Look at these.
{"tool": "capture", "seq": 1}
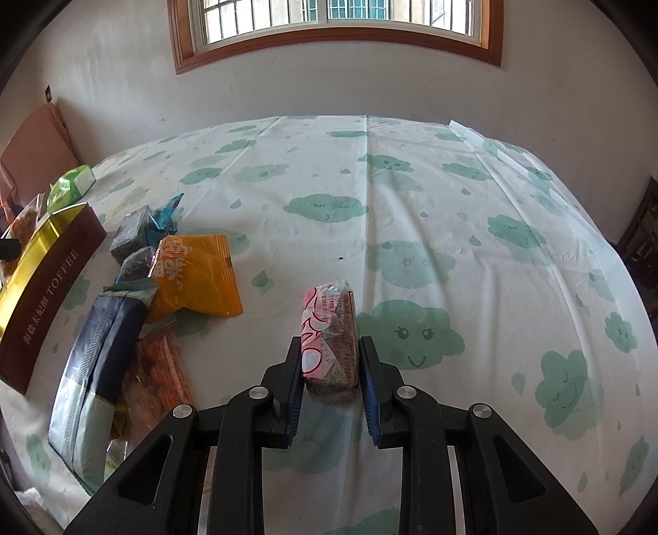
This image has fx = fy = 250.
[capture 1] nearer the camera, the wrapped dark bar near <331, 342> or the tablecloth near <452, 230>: wrapped dark bar
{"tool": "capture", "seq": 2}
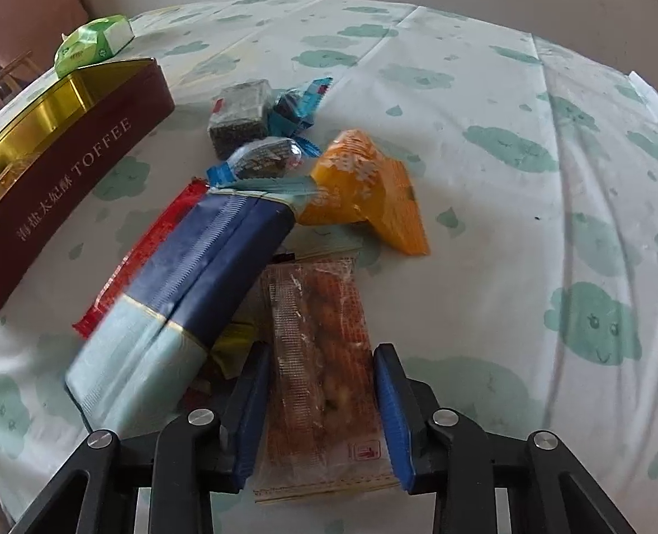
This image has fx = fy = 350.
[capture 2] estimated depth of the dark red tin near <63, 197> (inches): 7
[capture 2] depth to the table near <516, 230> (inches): 7
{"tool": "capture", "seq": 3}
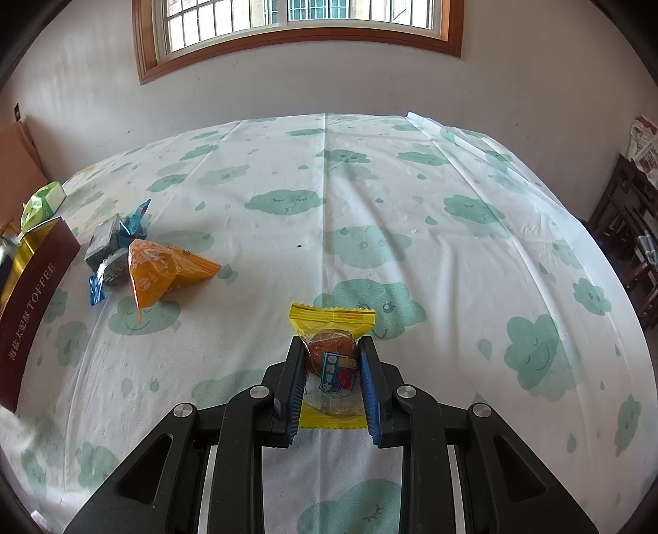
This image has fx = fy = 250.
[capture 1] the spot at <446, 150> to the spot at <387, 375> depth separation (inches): 9
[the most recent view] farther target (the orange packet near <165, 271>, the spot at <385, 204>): spot at <385, 204>
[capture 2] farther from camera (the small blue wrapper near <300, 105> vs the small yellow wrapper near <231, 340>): small blue wrapper
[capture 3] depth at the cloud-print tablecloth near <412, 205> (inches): 9
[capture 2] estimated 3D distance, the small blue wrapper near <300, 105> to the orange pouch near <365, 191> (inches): 3
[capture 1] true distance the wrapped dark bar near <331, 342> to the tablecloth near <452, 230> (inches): 6
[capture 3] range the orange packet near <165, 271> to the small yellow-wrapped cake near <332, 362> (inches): 5
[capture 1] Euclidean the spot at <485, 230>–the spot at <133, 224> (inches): 13
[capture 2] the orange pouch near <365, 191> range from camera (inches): 6
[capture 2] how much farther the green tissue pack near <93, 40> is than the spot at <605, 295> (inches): 9
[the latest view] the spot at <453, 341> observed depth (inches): 5
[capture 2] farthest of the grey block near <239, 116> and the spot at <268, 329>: grey block near <239, 116>
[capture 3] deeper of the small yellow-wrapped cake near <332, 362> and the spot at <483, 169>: spot at <483, 169>
